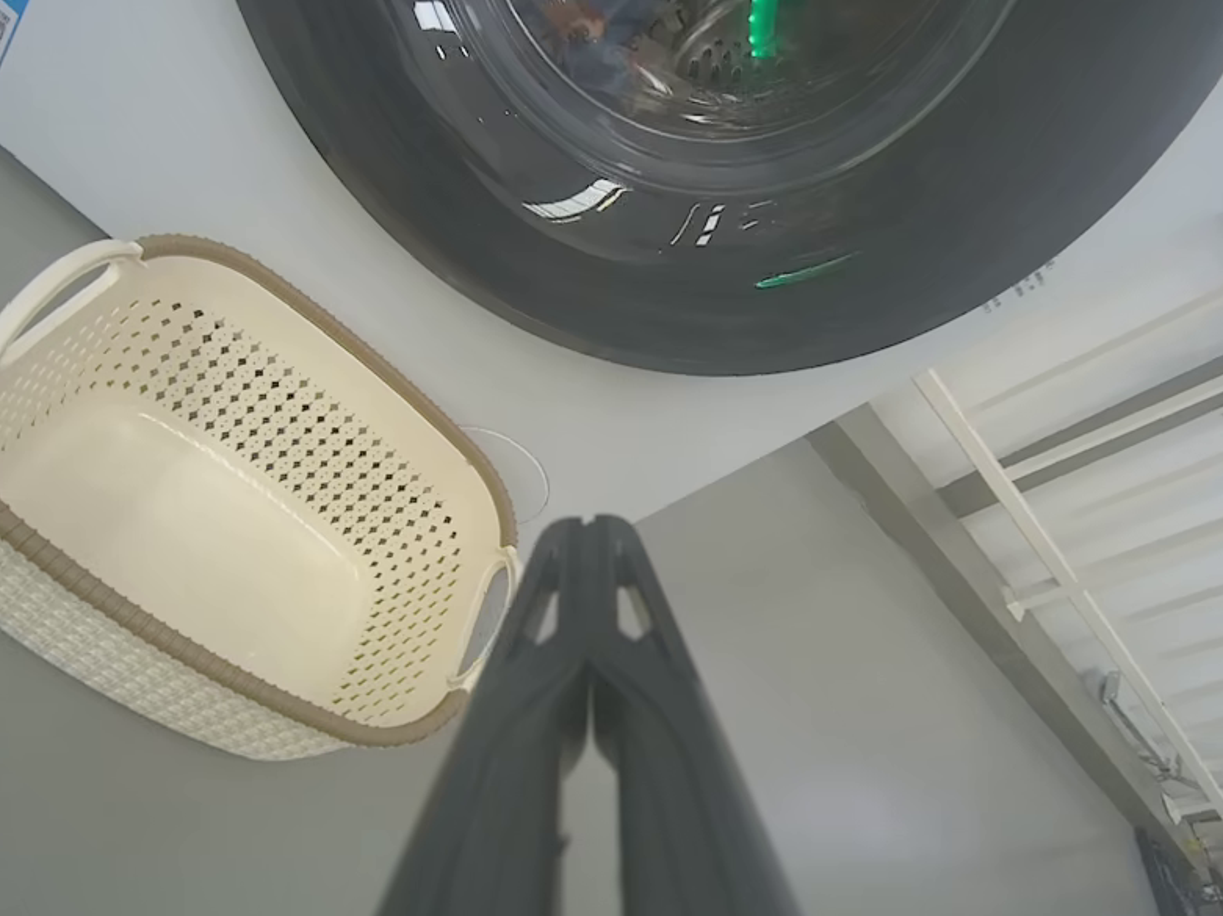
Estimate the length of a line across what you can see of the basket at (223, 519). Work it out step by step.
Real size ≈ 23.4 cm
Edges: (107, 694), (347, 334)
Size in pixels = √((347 - 107)² + (694 - 334)²) = 433 px
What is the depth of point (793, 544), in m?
1.190
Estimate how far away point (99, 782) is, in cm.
38.3
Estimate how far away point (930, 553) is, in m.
1.585
